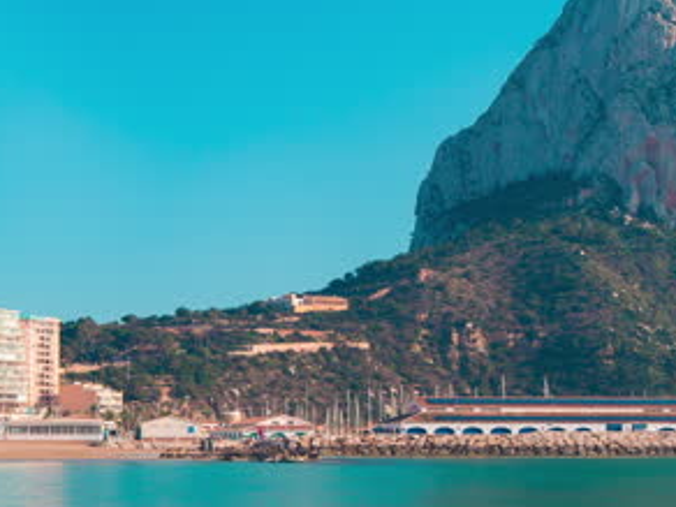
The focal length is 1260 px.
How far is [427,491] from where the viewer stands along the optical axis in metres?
64.3

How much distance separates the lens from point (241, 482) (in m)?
76.6

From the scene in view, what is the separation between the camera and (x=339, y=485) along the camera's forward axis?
73.4 m

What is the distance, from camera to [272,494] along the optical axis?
2485 inches

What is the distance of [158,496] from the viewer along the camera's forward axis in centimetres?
5882
